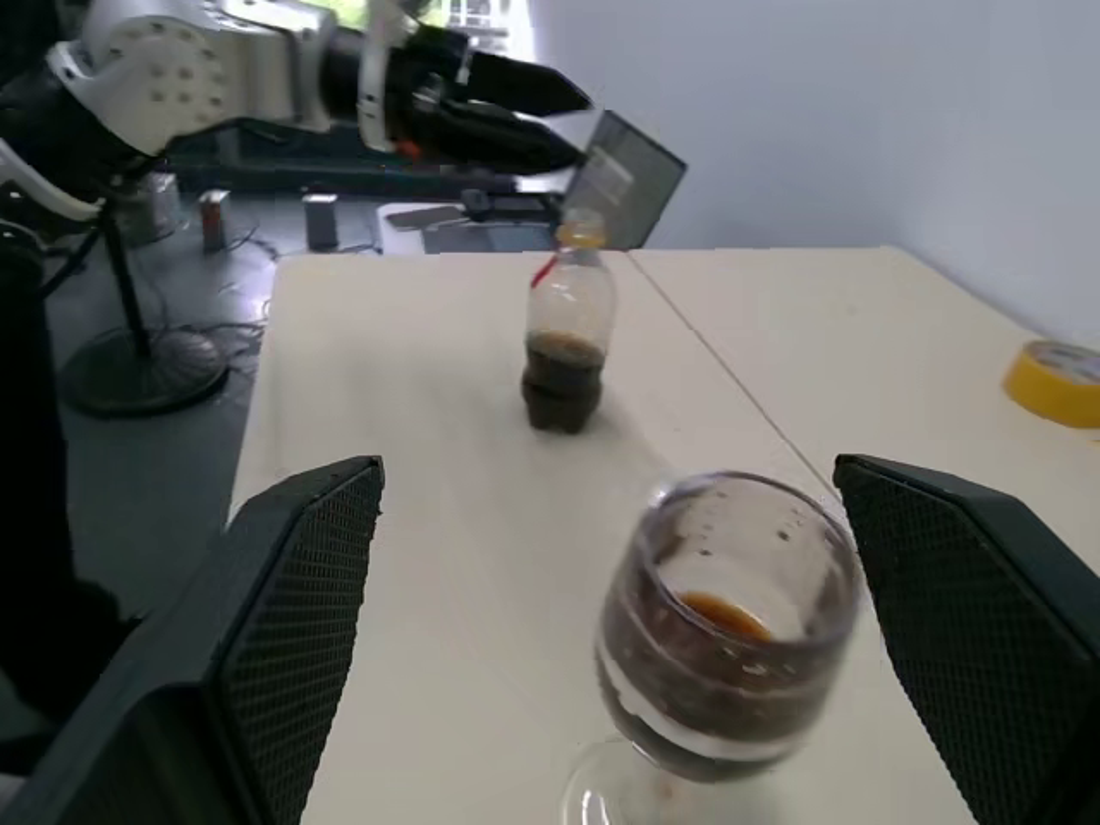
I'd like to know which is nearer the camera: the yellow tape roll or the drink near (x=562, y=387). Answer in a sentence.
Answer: The nearer one is the drink.
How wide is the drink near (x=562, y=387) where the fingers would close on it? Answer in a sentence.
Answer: It's about 0.054 metres across.
